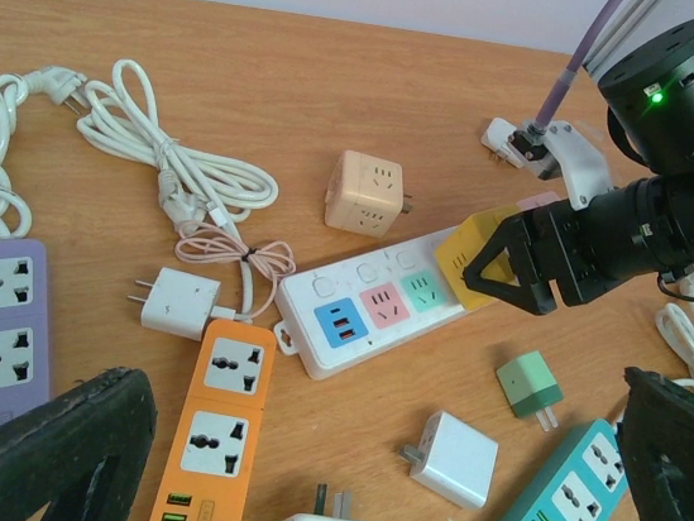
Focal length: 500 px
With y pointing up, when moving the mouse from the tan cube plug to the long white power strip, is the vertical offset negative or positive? negative
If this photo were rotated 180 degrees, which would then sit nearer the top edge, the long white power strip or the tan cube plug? the long white power strip
